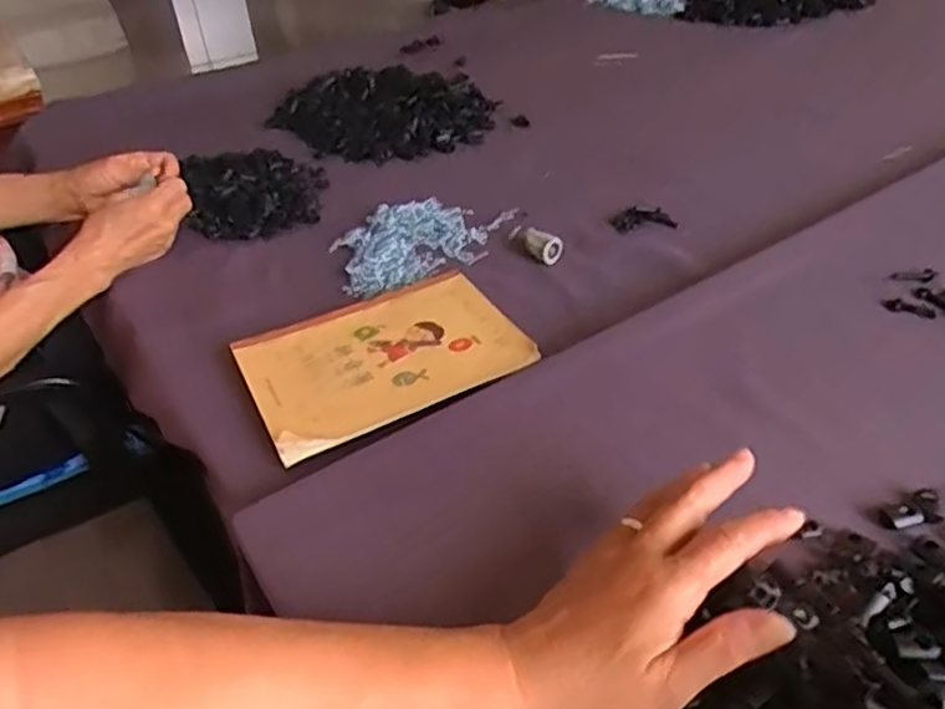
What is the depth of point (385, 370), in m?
0.597
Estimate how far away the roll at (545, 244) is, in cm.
71.8
